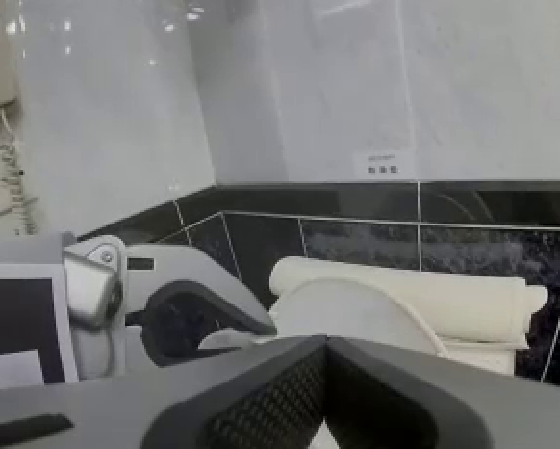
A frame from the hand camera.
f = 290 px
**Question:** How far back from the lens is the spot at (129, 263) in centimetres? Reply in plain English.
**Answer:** The spot at (129, 263) lies at roughly 16.0 cm from the camera.

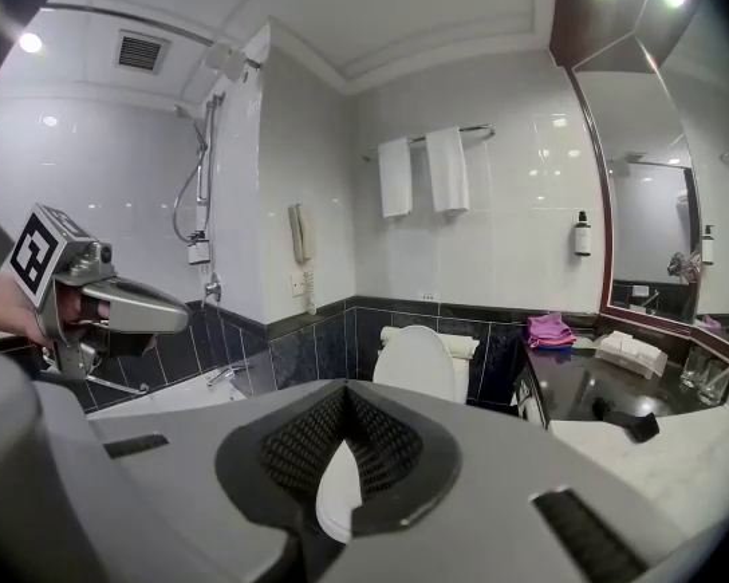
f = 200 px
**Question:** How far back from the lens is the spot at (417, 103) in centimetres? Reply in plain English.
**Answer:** The spot at (417, 103) lies at roughly 74.8 cm from the camera.

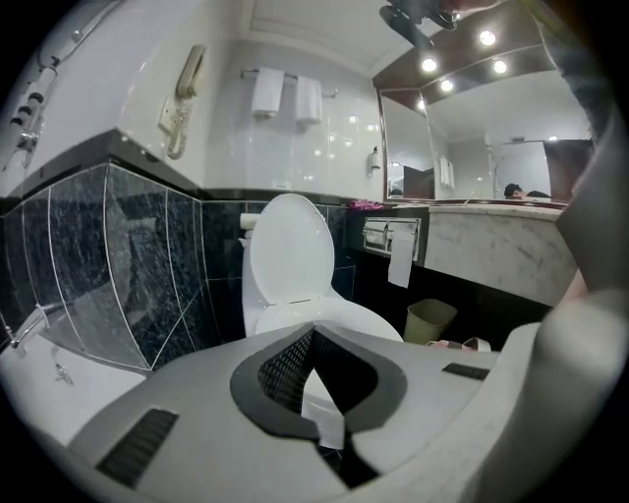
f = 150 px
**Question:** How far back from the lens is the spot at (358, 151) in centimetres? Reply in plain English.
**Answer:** The spot at (358, 151) lies at roughly 87.6 cm from the camera.

